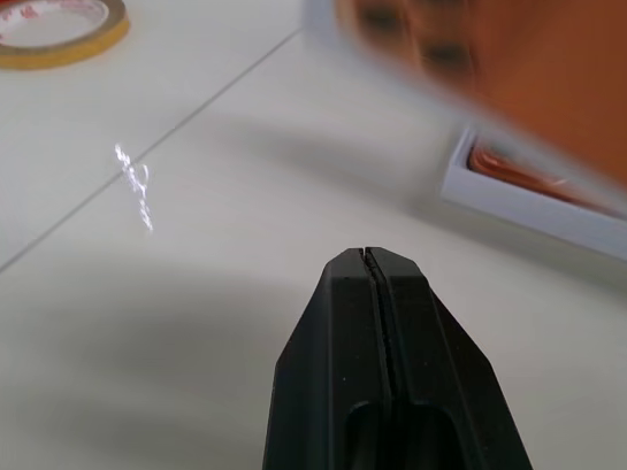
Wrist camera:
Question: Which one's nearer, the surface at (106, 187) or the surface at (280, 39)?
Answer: The surface at (106, 187).

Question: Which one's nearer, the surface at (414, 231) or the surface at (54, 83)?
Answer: The surface at (414, 231).

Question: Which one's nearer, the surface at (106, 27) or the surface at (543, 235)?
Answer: The surface at (543, 235).

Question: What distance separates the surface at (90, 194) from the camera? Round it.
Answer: About 9 in.

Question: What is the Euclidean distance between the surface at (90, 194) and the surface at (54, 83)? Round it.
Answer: About 5 in.

